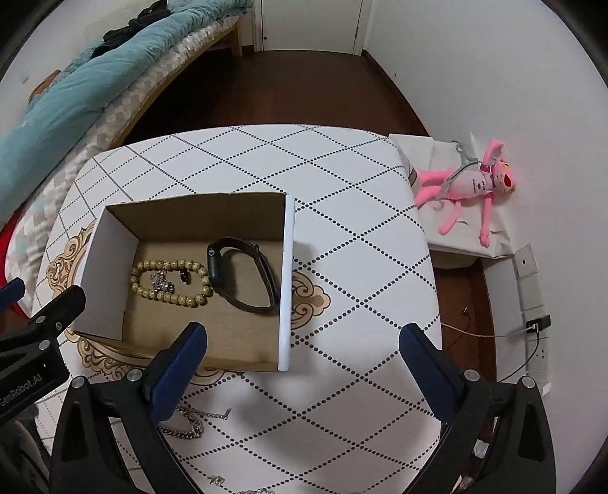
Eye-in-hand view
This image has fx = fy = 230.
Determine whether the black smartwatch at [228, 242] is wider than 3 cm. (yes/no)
yes

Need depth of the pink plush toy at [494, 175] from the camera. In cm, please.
about 44.5 cm

